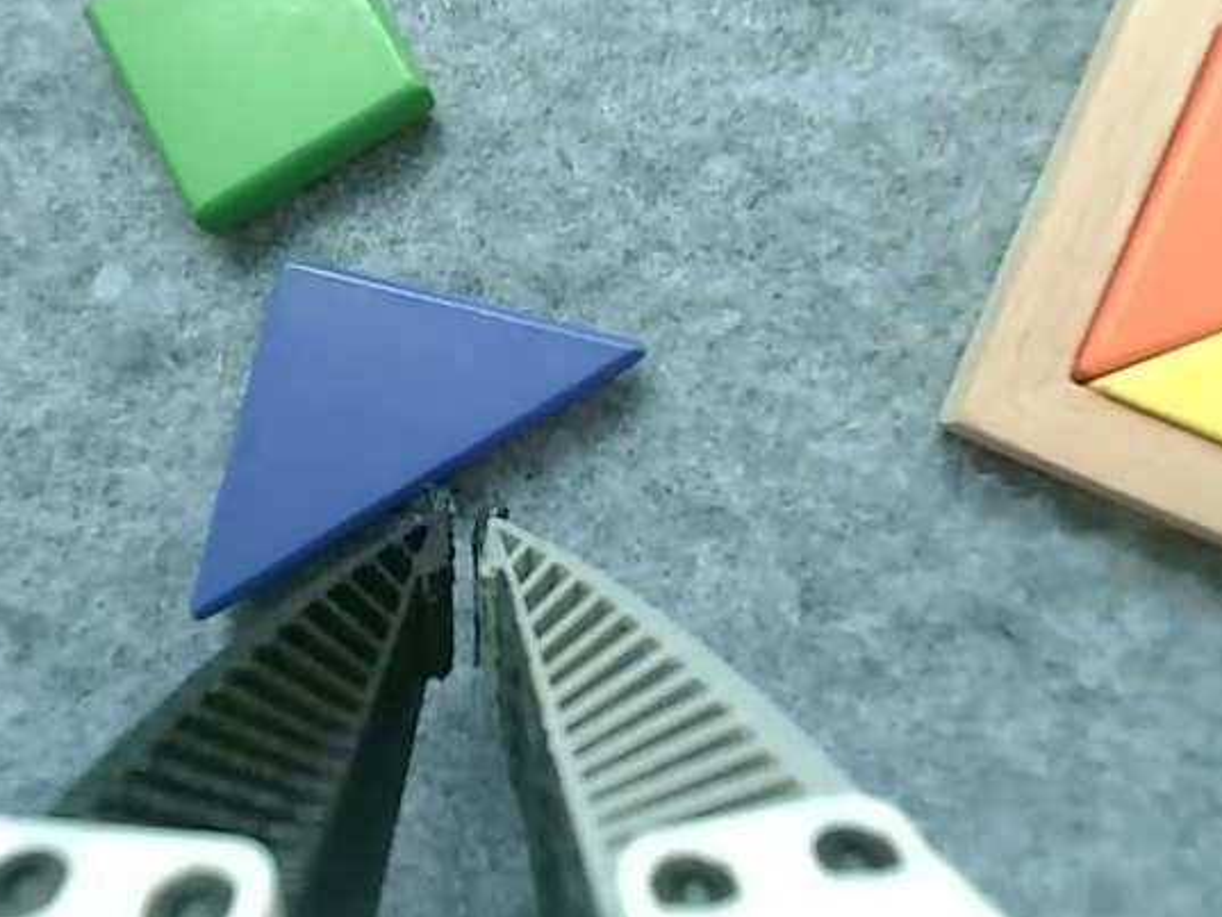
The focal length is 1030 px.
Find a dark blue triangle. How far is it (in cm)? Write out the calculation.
Pixel: (381, 419)
Opposite edges: (286, 264), (422, 488)
Apparent size = √((422 − 286)² + (488 − 264)²) = 262 px
Actual size ≈ 3.3 cm
Distance from the camera = focal length × actual size ÷ apparent size = 1030 × 3.3 ÷ 262 = 13.0 cm
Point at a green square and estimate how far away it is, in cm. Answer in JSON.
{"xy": [260, 51], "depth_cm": 13.4}
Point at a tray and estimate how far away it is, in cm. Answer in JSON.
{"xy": [1093, 299], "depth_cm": 12.2}
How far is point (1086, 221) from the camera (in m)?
0.122
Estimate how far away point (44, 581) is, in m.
0.138
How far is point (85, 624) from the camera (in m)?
0.137
